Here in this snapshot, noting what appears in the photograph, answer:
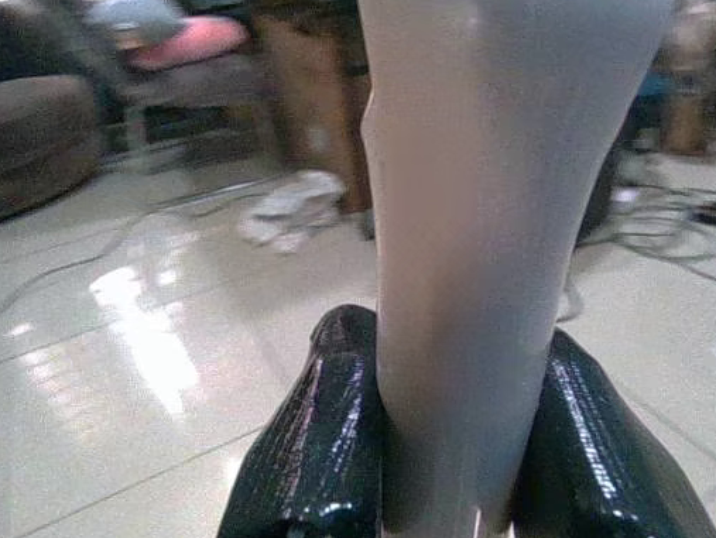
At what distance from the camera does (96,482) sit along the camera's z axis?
97.3cm

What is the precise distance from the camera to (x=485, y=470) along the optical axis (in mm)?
68

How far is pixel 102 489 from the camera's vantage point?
959mm

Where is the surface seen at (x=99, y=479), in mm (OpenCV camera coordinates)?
(-431, 353, 975)

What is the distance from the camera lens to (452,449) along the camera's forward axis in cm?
6.5

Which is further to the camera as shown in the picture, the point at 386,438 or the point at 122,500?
the point at 122,500

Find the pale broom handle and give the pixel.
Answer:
[479, 232]

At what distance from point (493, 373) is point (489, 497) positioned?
0.021 metres

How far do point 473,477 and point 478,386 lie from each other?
0.048 ft

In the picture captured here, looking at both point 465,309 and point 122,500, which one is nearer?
point 465,309

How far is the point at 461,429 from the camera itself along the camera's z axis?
0.064 metres

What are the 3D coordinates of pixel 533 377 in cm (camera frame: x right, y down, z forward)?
(2.0, 1.2, 6.3)

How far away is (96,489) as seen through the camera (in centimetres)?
96.0

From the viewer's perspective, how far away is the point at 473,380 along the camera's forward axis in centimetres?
6.0

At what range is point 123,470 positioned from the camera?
0.986 metres
